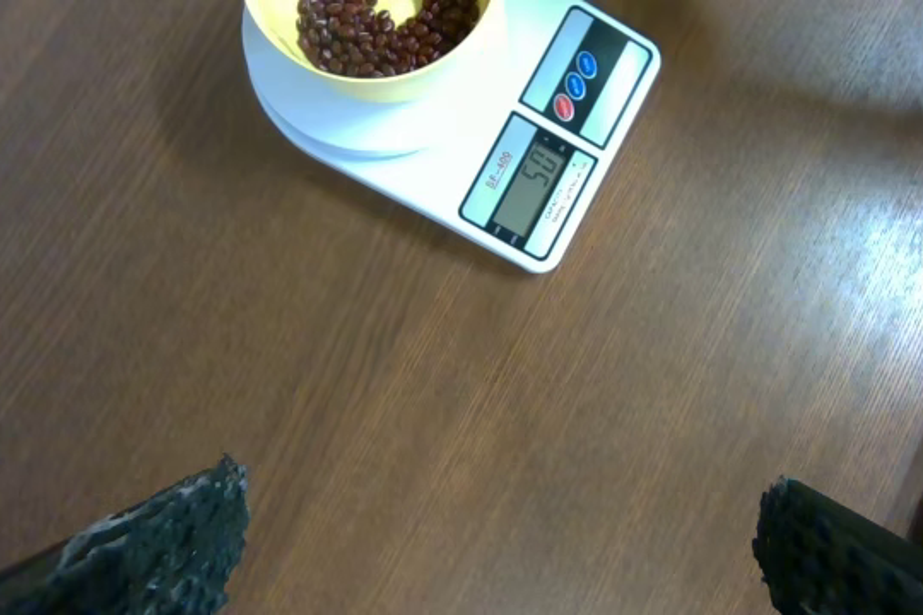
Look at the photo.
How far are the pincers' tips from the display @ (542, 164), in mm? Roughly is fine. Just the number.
244

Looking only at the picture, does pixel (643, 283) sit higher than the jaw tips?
yes

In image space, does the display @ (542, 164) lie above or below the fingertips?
above

